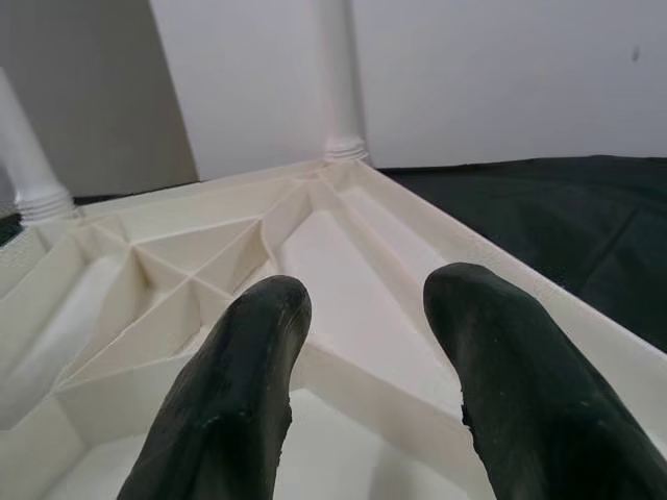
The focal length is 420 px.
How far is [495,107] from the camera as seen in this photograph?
45.9 centimetres

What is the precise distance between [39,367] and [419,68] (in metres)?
0.446

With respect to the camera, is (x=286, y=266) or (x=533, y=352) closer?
(x=533, y=352)

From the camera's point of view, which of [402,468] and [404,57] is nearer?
[402,468]

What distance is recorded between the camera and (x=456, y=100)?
47.0 cm

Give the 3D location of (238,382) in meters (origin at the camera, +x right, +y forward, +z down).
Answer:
(-0.014, 0.062, 0.020)

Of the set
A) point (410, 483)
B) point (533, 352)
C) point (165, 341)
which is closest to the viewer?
point (533, 352)

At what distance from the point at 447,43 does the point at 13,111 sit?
0.451 meters

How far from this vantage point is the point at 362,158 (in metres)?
0.517

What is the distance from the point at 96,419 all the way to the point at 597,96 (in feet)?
1.625

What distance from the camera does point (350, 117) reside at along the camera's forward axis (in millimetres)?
510

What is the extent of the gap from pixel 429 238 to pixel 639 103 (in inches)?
11.30

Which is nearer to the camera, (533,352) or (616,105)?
(533,352)

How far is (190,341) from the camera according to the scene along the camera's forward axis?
0.831 feet

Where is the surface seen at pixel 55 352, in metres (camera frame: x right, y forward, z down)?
(-0.180, 0.271, 0.070)

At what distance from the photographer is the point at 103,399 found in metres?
0.185

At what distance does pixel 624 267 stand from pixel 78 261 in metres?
0.449

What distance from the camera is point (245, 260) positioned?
0.319m

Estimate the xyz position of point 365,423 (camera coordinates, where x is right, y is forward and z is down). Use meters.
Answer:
(0.013, 0.175, 0.074)

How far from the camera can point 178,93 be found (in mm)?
595

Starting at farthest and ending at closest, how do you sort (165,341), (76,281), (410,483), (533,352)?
(76,281) → (165,341) → (410,483) → (533,352)

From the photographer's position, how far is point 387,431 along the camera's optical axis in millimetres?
169

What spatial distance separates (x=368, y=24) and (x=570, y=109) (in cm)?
23.8
